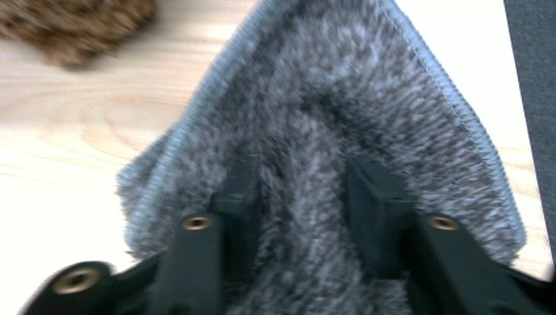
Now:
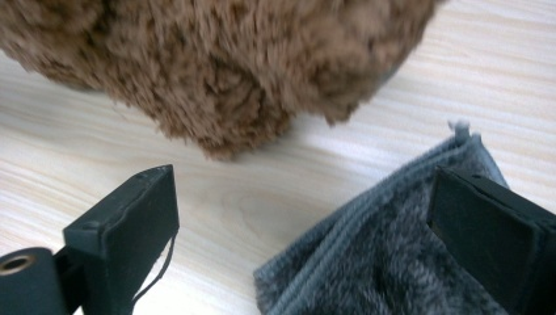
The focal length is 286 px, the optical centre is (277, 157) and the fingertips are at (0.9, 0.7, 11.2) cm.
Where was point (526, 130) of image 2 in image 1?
out of view
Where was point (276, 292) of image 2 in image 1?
[140, 192]
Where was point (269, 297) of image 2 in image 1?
[135, 202]
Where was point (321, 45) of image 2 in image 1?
out of view
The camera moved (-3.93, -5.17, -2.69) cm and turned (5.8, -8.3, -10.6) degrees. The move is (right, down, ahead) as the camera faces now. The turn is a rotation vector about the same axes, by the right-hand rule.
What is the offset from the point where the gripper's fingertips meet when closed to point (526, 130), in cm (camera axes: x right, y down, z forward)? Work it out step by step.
Match in image 1: out of view, so can't triangulate
Depth by eye ≈ 19.2 cm
Right of the camera ≈ 16.9 cm
Down from the camera ≈ -1.8 cm
From the fingertips = (right, down, depth) − fingertips = (16.9, -1.8, 19.2) − (0.9, 0.7, 11.2) = (16.0, -2.5, 8.0) cm
Between the fingers? no
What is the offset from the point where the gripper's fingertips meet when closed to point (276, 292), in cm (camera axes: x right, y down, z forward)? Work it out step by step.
Match in image 1: (140, 192)
Lens distortion: small
Corrected for the turn = (140, 192) rotated by (-5.8, 8.3, 10.6) degrees = (180, 198)
Disparity in x = 180 − 276 = -96 px
Pixels from centre = 180 − 277 = -97 px
Depth = (focal length × move right − pixels from centre × move ahead) / disparity = (286 × (-3.93) − (-97) × (-2.69)) / (-96) = (-1123.98 − 260.93) / (-96) = -1384.91 / (-96) = 14.4 cm
Right of the camera = (x − centre x) × depth / focal length = (276 − 277) × 14.4 / 286 = -0.1 cm
Down from the camera = (y − centre y) × depth / focal length = (292 − 157) × 14.4 / 286 = 6.8 cm
From the fingertips = (right, down, depth) − fingertips = (-0.1, 6.8, 14.4) − (0.9, 0.7, 11.2) = (-1.0, 6.1, 3.2) cm
Between the fingers? no
